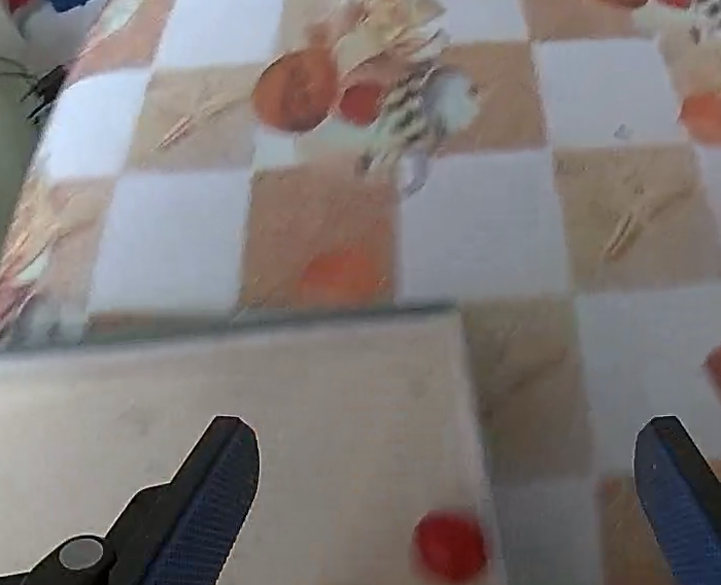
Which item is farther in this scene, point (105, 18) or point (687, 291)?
point (105, 18)

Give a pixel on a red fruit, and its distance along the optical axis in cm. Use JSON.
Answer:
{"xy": [449, 546], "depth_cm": 17.0}

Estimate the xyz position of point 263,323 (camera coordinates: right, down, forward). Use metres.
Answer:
(-0.030, 0.010, 0.194)

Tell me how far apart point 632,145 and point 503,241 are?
73 millimetres

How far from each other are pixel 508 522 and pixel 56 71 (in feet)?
4.28

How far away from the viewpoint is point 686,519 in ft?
0.27

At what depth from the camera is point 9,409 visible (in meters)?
0.22

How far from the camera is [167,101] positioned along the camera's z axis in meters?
0.29

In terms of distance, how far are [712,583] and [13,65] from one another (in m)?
1.48

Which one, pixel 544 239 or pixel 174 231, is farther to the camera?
pixel 174 231

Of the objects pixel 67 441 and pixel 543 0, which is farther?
pixel 543 0

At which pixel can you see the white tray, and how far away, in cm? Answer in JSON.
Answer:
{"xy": [195, 379], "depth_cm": 21.9}

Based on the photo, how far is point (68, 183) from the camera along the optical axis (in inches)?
10.71

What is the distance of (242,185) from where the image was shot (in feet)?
0.86

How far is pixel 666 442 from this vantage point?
9.5cm

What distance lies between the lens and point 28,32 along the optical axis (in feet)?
4.27

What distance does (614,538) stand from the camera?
0.18m

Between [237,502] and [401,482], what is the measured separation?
0.10 m

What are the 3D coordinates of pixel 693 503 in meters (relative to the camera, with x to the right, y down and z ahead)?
(0.048, 0.032, 0.081)
